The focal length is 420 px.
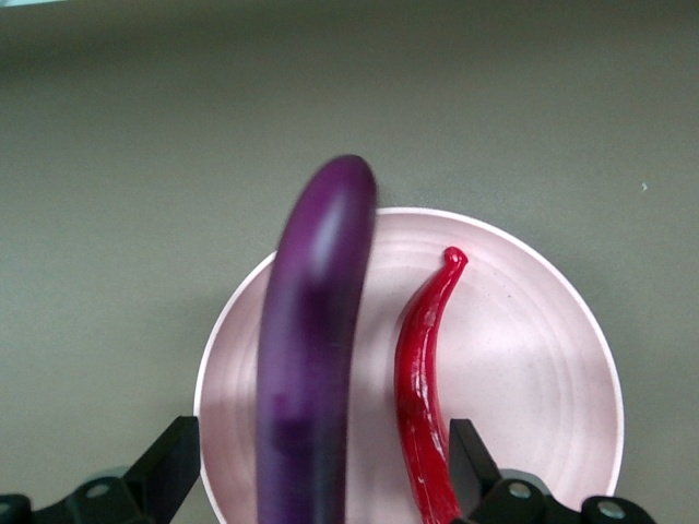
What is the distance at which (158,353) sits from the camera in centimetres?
23.2

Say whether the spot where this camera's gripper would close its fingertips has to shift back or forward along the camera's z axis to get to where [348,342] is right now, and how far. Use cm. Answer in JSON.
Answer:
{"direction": "forward", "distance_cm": 3.4}

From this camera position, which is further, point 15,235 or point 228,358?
point 15,235

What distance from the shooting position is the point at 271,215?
0.760ft

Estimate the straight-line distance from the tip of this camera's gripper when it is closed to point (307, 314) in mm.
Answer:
47

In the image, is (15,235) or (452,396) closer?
(452,396)

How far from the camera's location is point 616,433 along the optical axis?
195 mm

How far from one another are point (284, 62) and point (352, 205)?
99 mm

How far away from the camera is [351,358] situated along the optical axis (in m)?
0.203

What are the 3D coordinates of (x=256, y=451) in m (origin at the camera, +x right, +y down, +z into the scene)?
(-0.043, 0.082, 0.187)

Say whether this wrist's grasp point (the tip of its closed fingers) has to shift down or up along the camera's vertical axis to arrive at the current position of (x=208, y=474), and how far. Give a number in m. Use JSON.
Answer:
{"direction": "down", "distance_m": 0.036}

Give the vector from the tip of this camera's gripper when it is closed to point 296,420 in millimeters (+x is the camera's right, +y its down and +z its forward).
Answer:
(-13, 3, 14)

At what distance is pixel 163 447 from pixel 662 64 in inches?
11.33

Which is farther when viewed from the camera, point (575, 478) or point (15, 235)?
point (15, 235)

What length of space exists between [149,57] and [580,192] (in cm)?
25.1

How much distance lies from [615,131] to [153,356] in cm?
27.6

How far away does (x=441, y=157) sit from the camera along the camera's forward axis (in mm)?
227

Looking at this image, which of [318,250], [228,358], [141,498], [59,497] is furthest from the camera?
[59,497]

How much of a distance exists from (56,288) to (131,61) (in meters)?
0.136

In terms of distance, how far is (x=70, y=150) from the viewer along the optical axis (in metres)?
0.240

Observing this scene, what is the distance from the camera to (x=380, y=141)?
230 mm

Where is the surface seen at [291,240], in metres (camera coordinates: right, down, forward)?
(-0.028, -0.012, 0.195)

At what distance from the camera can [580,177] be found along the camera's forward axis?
22.2cm

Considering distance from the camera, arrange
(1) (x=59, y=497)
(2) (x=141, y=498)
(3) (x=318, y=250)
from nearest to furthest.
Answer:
(2) (x=141, y=498) → (3) (x=318, y=250) → (1) (x=59, y=497)

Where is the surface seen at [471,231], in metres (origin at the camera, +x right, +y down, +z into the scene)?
(0.058, -0.017, 0.208)

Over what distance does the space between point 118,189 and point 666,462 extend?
1.073 ft

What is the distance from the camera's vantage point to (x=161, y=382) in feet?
0.758
